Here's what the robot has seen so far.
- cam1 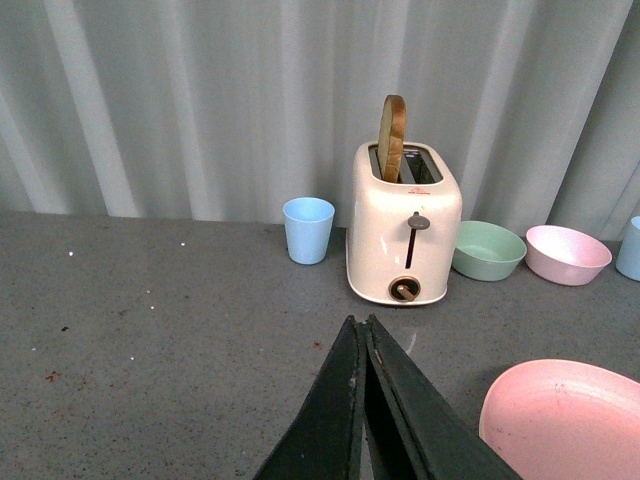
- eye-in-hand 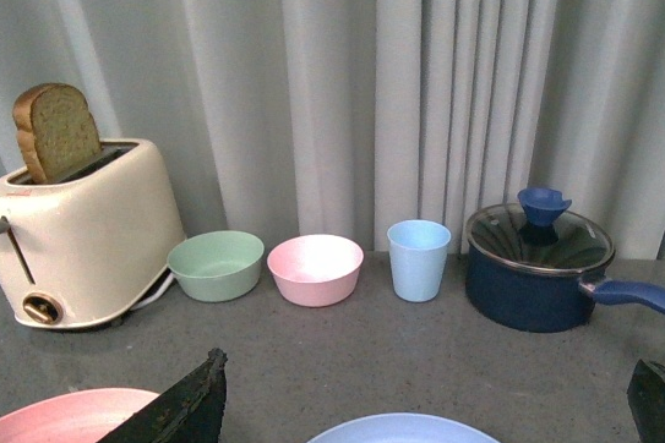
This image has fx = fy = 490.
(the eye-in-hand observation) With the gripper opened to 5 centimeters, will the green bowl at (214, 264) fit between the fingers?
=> no
